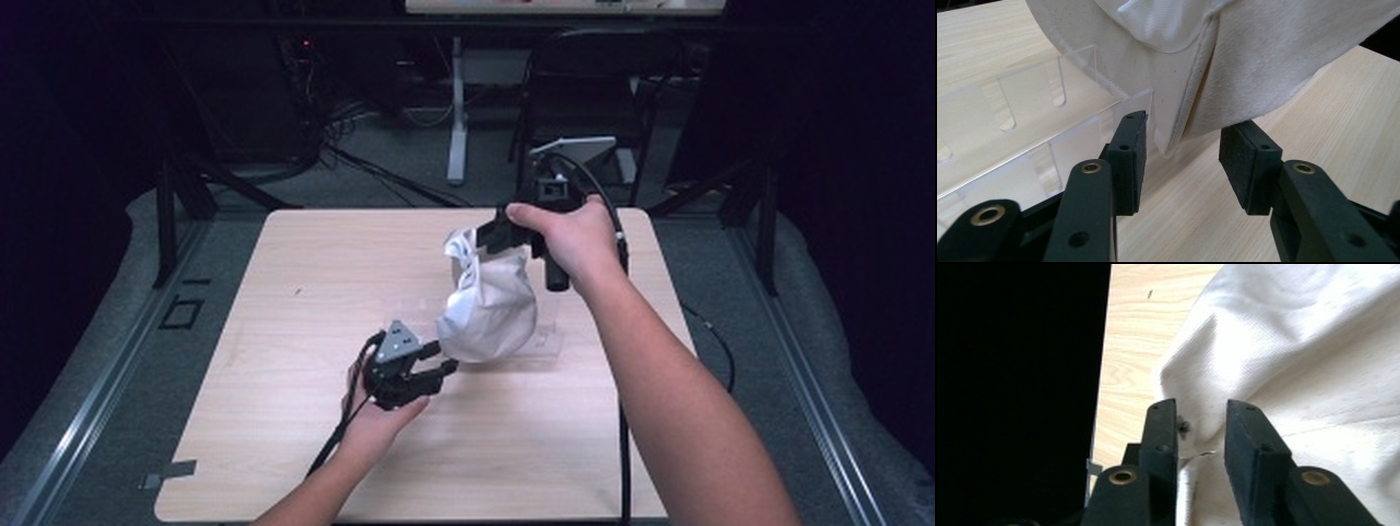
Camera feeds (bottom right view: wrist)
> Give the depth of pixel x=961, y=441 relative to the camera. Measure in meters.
~0.820 m
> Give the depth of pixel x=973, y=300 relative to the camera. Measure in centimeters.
~78.0 cm
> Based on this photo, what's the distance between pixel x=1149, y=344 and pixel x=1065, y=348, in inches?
~18.9 in
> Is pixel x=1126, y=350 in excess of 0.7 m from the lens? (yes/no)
no
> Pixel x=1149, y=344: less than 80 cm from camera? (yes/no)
yes
